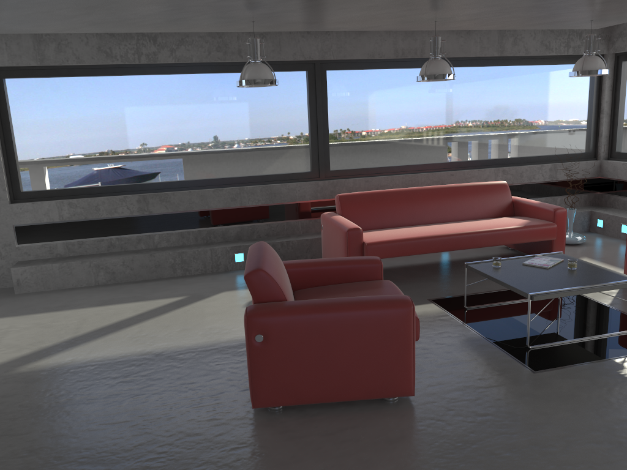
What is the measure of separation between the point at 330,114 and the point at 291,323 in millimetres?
4313

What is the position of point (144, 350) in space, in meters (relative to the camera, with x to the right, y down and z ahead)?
(-1.36, 0.93, 4.38)

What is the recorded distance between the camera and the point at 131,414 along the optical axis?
11.2 feet

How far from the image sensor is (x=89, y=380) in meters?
3.90

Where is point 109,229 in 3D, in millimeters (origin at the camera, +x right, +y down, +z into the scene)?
(-2419, -62, 6452)

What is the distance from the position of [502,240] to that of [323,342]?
330 centimetres

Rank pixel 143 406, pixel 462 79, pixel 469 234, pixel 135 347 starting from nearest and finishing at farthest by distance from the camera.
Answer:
pixel 143 406 < pixel 135 347 < pixel 469 234 < pixel 462 79

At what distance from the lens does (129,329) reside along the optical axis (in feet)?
15.9

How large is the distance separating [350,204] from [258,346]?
10.8ft

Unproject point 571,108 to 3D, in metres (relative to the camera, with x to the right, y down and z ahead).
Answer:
(3.72, -1.82, 7.84)

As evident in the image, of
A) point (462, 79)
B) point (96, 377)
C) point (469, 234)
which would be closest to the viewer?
point (96, 377)

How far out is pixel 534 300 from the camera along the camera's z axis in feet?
13.1

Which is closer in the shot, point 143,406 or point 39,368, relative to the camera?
point 143,406

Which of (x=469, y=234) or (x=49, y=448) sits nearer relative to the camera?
(x=49, y=448)

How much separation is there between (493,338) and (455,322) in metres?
0.41

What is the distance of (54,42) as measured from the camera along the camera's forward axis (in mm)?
5922

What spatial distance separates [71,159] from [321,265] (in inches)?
148

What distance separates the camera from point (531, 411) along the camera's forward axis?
3247mm

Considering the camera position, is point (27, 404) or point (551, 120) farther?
point (551, 120)

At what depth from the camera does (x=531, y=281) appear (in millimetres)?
4312

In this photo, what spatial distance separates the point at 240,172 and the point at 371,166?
68.9 inches

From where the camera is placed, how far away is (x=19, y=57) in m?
5.87

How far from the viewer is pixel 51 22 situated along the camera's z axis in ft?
14.8
